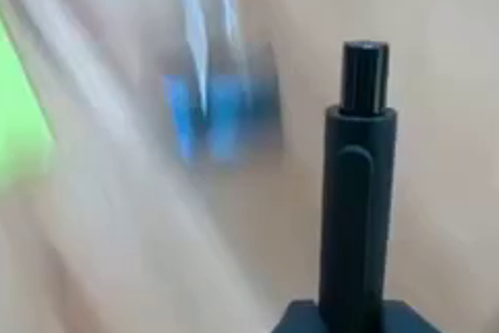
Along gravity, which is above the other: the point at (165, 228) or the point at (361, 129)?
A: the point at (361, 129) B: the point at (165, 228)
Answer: A
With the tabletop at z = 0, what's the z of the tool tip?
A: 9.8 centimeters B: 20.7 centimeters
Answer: A
